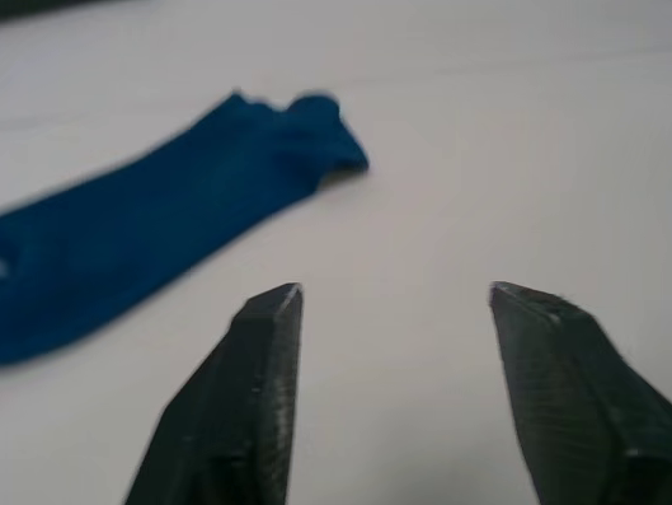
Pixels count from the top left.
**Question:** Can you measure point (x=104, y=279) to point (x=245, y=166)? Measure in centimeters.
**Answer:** Roughly 7.8 cm in a straight line.

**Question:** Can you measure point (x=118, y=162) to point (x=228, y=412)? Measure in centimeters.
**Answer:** Roughly 19.9 cm in a straight line.

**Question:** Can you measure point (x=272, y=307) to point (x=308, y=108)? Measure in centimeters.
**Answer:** Roughly 18.9 cm in a straight line.

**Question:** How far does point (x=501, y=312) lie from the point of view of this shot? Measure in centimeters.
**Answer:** 9.3 cm.

